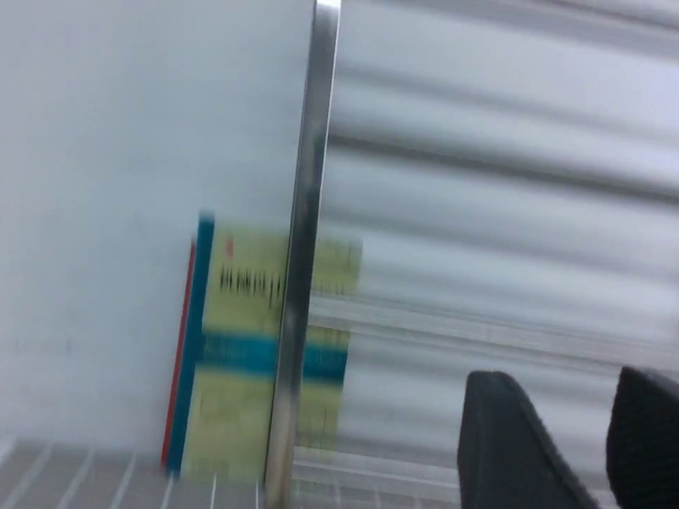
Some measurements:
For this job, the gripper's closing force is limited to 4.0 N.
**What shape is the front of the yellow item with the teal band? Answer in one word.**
Rectangular

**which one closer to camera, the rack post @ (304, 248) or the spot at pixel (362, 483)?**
The rack post @ (304, 248).

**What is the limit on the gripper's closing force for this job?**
The gripper's closing force is limited to 4.0 N.

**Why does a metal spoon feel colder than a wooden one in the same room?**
Metal conducts heat away from your hand faster than wood does.

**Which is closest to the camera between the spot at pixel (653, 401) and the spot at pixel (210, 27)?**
The spot at pixel (653, 401).

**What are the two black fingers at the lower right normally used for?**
Gripping and picking up objects

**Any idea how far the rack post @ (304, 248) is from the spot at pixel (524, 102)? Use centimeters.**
31.4 cm.

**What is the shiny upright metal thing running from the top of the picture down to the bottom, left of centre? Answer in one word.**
Post

